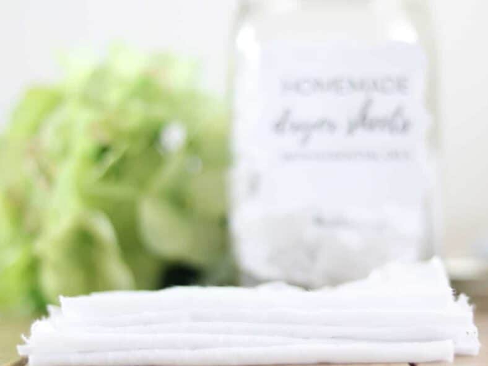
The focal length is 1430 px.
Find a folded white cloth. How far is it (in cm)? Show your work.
Position in the image: (262, 322)
Edges: (25, 339), (472, 313)
Apparent span = √((472 − 25)² + (339 − 313)²) = 448 px
Physical span ≈ 16.2 cm
Distance from the camera = focal length × physical span / apparent span = 1430 × 16.2 / 448 = 51.7 cm
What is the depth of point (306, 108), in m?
0.685
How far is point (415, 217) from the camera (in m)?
0.692
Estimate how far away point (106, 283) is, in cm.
70.3
